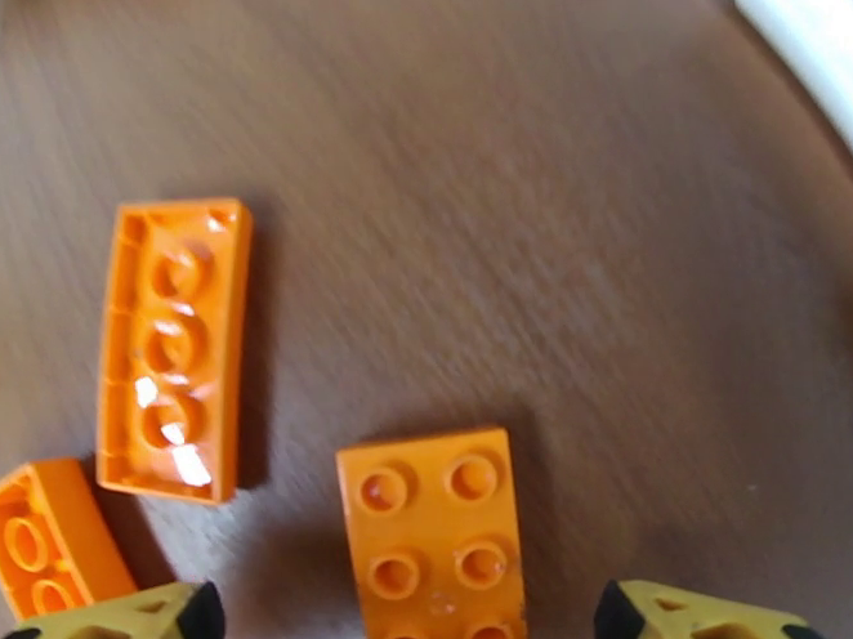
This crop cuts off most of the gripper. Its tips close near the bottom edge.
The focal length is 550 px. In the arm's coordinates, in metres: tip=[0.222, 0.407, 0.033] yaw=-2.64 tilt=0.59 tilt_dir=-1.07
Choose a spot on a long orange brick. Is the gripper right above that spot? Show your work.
Long orange brick: pixel (172, 348)
Going straight down, the gripper lands at: (435, 609)
Error right in the picture: about -0.057 m
Error up in the picture: about 0.050 m
Picture right, in the arm's axes = (cos(yaw), sin(yaw)) = (cos(-2.64), sin(-2.64)) = (-0.877, -0.481)
Picture up, in the arm's axes = (-sin(yaw), cos(yaw)) = (0.481, -0.877)
Move = error right * picture right + error up * picture up = -0.057 * (-0.877, -0.481) + 0.050 * (0.481, -0.877) = (0.074, -0.016) m
New position = tip + move = (0.222, 0.407) + (0.074, -0.016) = (0.296, 0.391) m
Length of the move = sqrt(0.074^2 + (-0.016)^2) = 0.076 m
Lined up (within 0.02 m)? 0.076 >= 0.02, so no
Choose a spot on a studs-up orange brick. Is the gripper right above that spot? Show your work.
Studs-up orange brick: pixel (436, 567)
Going straight down, the gripper lands at: (435, 609)
Error right in the picture: about 0.000 m
Error up in the picture: about 0.008 m
Picture right, in the arm's axes = (cos(yaw), sin(yaw)) = (cos(-2.64), sin(-2.64)) = (-0.877, -0.481)
Picture up, in the arm's axes = (-sin(yaw), cos(yaw)) = (0.481, -0.877)
Move = error right * picture right + error up * picture up = 0.000 * (-0.877, -0.481) + 0.008 * (0.481, -0.877) = (0.004, -0.007) m
New position = tip + move = (0.222, 0.407) + (0.004, -0.007) = (0.226, 0.400) m
Length of the move = sqrt(0.004^2 + (-0.007)^2) = 0.008 m
Lined up (within 0.02 m)? 0.008 < 0.02, so yes
